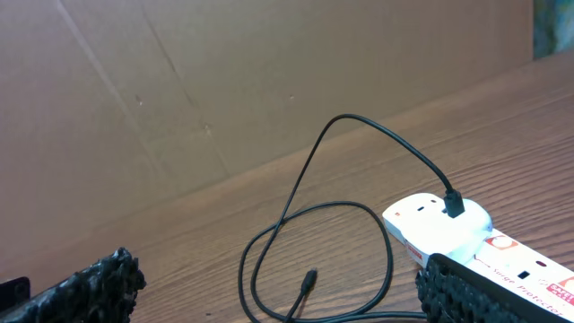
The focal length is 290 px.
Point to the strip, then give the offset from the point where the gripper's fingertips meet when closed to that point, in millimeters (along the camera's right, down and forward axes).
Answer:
(412, 215), offset (135, 24, 212)

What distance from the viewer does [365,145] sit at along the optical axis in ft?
1.747

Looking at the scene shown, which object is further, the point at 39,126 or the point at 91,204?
the point at 91,204

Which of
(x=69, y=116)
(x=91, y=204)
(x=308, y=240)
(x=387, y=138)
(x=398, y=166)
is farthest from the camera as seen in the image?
(x=91, y=204)

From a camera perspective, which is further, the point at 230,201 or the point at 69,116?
the point at 69,116

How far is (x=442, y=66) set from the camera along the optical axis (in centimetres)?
56.6

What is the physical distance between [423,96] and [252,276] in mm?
483

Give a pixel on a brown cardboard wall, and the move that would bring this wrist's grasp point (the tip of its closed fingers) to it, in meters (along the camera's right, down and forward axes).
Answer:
[224, 81], offset (-0.118, -0.192, 0.481)

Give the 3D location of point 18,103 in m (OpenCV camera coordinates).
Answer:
(-0.547, -0.117, 0.593)

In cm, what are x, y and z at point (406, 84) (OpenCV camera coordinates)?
(24.5, -15.1, 58.0)

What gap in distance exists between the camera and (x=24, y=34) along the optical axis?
54.3 cm

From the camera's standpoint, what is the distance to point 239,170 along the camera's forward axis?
2.145 ft

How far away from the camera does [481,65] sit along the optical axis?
565mm

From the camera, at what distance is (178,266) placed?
0.438m

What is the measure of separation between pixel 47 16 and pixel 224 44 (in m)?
0.326

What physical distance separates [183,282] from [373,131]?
0.422 metres

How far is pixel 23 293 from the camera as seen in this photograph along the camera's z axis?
24.9cm

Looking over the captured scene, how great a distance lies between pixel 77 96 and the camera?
58.8 centimetres

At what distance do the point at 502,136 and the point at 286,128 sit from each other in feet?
1.213
